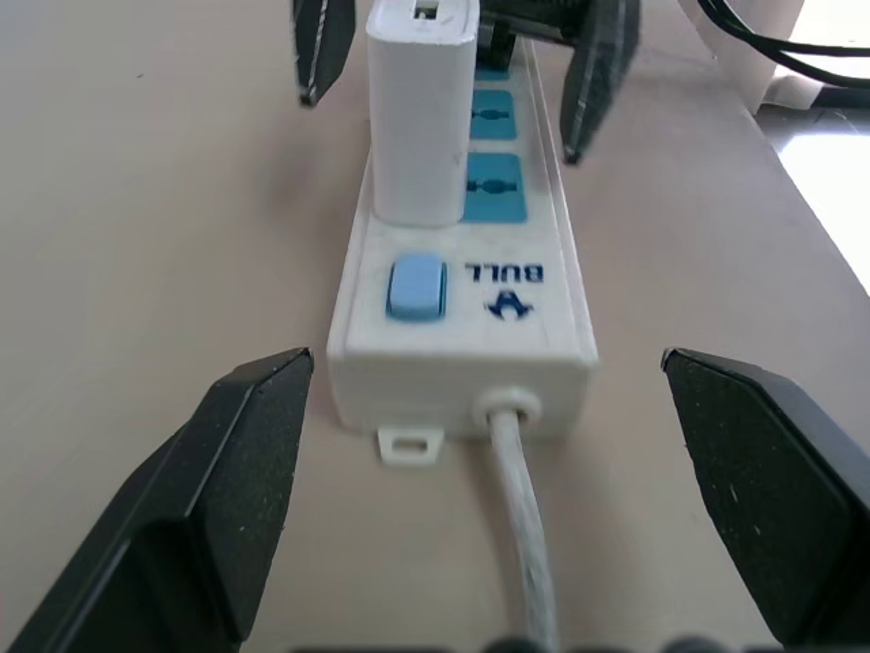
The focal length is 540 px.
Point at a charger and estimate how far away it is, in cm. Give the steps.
Location: (423, 116)
Opposite edges: (370, 113), (472, 113)
Span in pixels = 472 − 370 = 102 px
Physical span ≈ 2.3 cm
Distance = focal length × physical span / span in pixels = 540 × 2.3 / 102 = 12.2 cm
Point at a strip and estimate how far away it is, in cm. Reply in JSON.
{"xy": [464, 291], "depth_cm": 12.3}
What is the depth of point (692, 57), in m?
0.28
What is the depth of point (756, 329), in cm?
16.1
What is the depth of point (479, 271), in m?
0.13
